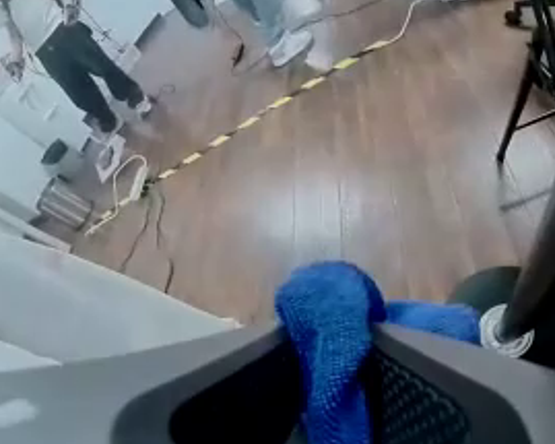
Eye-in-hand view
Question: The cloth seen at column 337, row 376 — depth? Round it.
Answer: Looking through the camera, the cloth seen at column 337, row 376 is about 9 cm away.

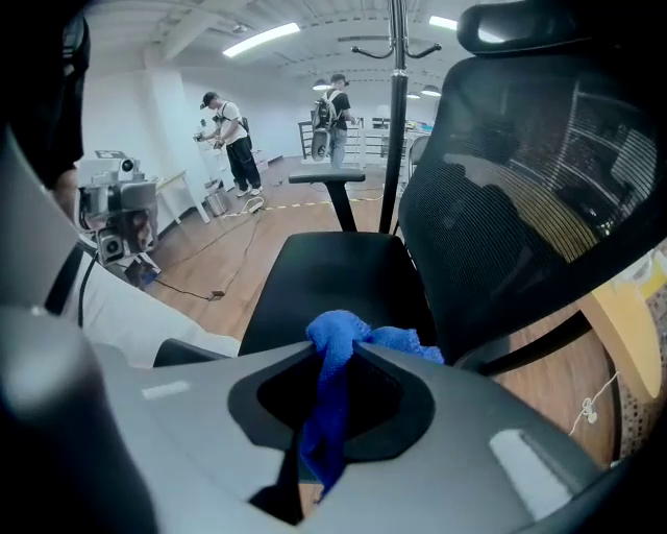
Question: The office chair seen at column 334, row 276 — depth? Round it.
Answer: Looking through the camera, the office chair seen at column 334, row 276 is about 48 cm away.

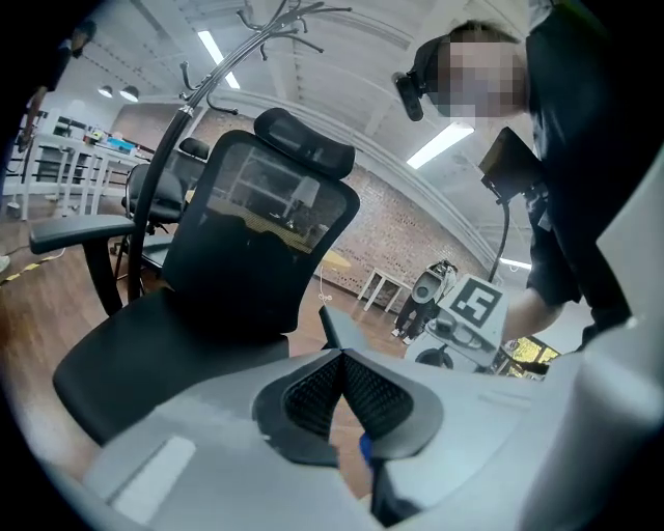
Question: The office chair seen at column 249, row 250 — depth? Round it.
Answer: Looking through the camera, the office chair seen at column 249, row 250 is about 43 cm away.

